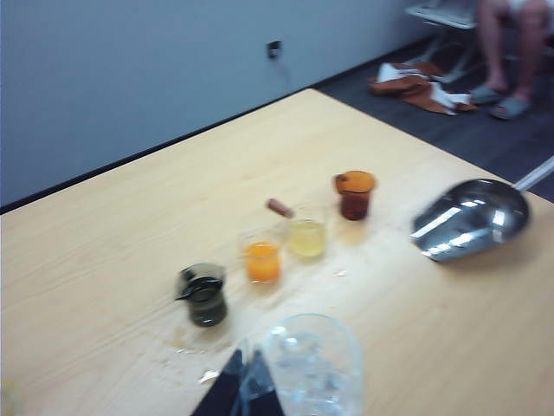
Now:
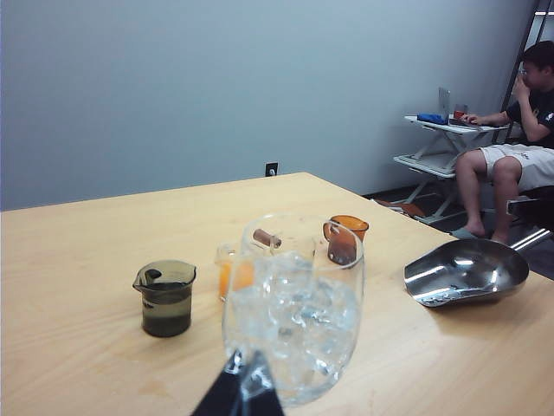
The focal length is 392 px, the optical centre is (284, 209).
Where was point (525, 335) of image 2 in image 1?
[520, 279]
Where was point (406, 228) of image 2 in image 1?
[417, 157]
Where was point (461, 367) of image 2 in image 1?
[459, 322]
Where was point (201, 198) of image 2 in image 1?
[212, 149]
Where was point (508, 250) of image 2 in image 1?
[513, 193]
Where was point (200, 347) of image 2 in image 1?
[240, 332]
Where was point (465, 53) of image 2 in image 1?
out of view
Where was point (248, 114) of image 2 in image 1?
out of view
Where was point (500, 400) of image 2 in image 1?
[490, 353]
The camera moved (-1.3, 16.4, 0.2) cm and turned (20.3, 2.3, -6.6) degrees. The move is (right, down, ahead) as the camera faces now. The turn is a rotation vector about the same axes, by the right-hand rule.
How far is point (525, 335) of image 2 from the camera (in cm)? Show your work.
Same point in image 1: (520, 279)
Lens distortion: small
Corrected for the turn = (520, 279) rotated by (-20.3, -2.3, 6.6) degrees = (514, 466)
Shift in y = 466 - 335 = 131 px
Pixels from centre = 466 - 209 = 257 px
Depth = (focal length * move down - pixels from centre * move ahead) / shift = (392 * 16.4 - 257 * 0.2) / 131 = (6428.8 - 51.4) / 131 = 6377.4 / 131 = 48.7 cm
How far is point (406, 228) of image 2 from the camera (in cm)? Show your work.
Same point in image 1: (417, 157)
Lens distortion: small
Corrected for the turn = (417, 157) rotated by (-20.3, -2.3, 6.6) degrees = (399, 312)
Shift in y = 312 - 228 = 84 px
Pixels from centre = 312 - 209 = 103 px
Depth = (focal length * move down - pixels from centre * move ahead) / shift = (392 * 16.4 - 103 * 0.2) / 84 = (6428.8 - 20.6) / 84 = 6408.2 / 84 = 76.3 cm
